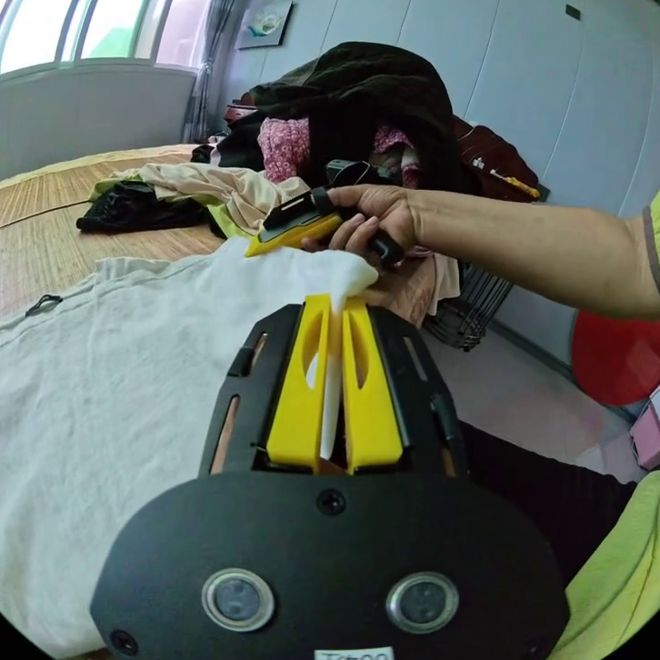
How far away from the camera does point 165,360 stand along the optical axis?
222 millimetres

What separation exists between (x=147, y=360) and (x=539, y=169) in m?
1.803

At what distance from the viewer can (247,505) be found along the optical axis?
0.048m

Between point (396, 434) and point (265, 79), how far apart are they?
240.2 centimetres

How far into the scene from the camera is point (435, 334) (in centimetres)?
133.6

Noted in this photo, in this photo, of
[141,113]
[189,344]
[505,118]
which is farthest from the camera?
[141,113]

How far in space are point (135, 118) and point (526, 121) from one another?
103.92 inches

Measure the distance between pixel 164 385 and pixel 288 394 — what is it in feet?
0.617

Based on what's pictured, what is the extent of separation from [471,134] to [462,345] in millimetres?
1181

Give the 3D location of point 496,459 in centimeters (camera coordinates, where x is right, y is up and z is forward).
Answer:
(15.5, -12.5, 19.5)

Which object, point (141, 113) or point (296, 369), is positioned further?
point (141, 113)

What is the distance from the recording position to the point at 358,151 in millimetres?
523

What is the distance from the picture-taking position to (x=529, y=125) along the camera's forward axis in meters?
0.858

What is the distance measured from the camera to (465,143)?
1.028 meters

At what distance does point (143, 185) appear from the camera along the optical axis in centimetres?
42.8

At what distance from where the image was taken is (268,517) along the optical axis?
0.152 ft

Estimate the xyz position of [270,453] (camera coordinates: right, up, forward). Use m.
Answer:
(-0.016, -0.033, 0.065)

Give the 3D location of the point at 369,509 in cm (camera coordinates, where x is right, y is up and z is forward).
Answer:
(0.8, -3.9, 4.8)

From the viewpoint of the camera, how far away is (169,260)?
1.161 ft

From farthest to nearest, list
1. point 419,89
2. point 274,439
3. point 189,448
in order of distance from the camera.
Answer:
point 419,89
point 189,448
point 274,439

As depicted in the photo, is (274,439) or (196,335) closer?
(274,439)

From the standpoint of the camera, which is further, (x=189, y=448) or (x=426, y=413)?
(x=189, y=448)

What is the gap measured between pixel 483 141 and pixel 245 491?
1.622 meters
